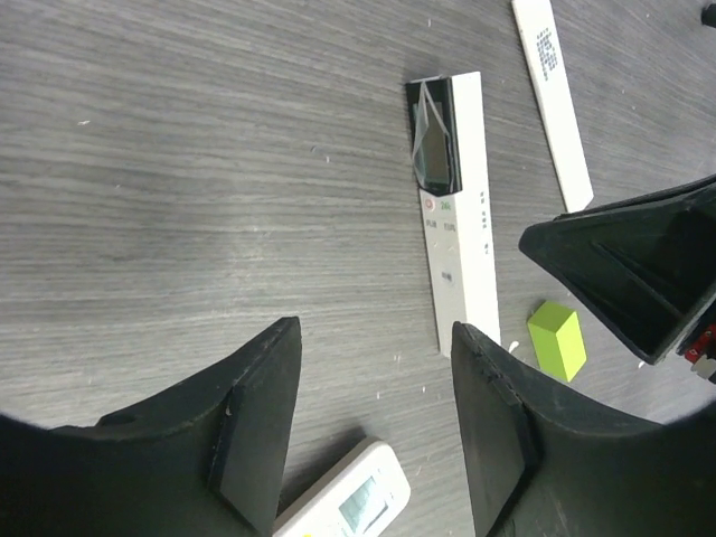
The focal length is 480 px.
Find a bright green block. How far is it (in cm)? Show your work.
Location: (558, 349)
Edges: (534, 346), (581, 336)
Size in the image = sqrt((581 - 534)^2 + (346 - 336)^2) = 48 px
Actual size: about 3.2 cm
Depth = focal length * actual size / size in the image = 480 * 3.2 / 48 = 32.0 cm
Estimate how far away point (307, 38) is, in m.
0.20
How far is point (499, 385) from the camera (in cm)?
9.3
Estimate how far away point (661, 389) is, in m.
0.53
